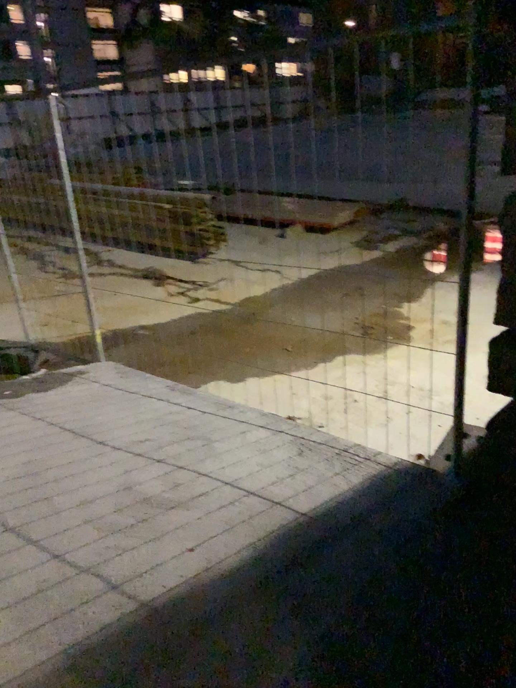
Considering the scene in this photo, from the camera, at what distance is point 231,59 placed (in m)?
2.43

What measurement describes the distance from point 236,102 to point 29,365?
2.51m

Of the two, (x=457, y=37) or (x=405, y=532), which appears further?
(x=405, y=532)

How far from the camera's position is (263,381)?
380 cm

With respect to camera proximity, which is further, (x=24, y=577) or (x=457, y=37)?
(x=24, y=577)

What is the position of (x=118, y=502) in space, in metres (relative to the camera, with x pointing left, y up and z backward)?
(0.58, -0.70, -2.39)

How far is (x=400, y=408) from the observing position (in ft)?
10.5

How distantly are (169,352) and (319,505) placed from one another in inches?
98.0

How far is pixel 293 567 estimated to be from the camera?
76.0 inches

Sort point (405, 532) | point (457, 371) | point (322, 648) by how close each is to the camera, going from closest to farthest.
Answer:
point (322, 648)
point (405, 532)
point (457, 371)

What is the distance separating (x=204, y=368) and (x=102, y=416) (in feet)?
3.77

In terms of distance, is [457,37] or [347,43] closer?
[457,37]

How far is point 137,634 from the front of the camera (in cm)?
175

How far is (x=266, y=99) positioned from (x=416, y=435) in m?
1.87

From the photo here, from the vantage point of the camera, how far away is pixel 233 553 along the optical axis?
6.65 ft

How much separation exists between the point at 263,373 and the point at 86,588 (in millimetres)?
2141

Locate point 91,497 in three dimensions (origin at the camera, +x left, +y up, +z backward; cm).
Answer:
(71, -69, -245)

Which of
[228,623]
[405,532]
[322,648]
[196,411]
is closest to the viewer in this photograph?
[322,648]

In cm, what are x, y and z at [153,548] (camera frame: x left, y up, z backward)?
(38, -78, -210)

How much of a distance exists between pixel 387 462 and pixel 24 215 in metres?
2.94

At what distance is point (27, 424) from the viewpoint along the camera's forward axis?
3.16 meters

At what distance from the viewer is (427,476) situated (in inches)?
91.3

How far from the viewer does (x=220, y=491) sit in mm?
2385
